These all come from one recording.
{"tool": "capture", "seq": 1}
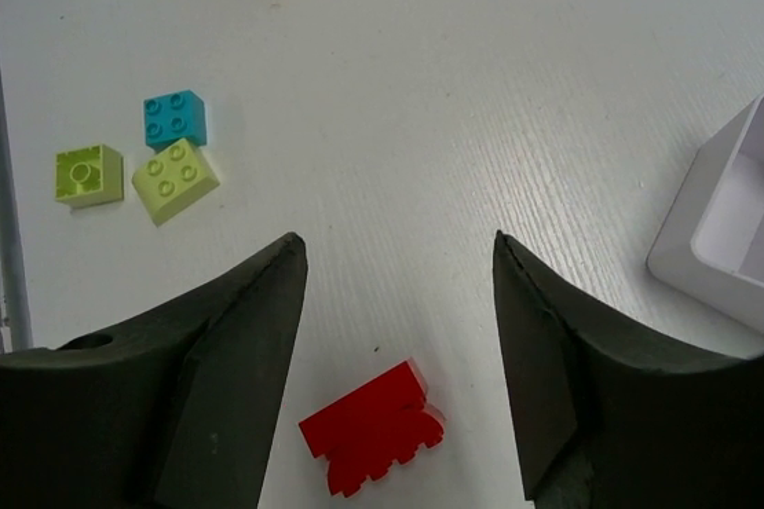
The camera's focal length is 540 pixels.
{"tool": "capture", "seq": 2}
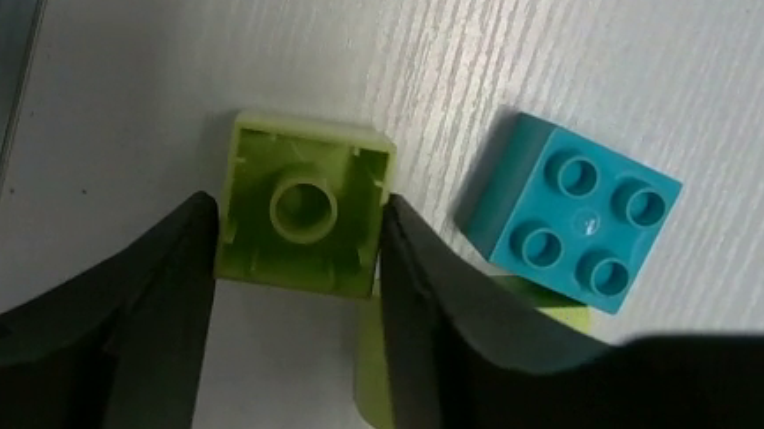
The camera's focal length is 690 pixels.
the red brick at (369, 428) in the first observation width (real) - 0.039m
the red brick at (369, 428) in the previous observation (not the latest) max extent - 0.058m
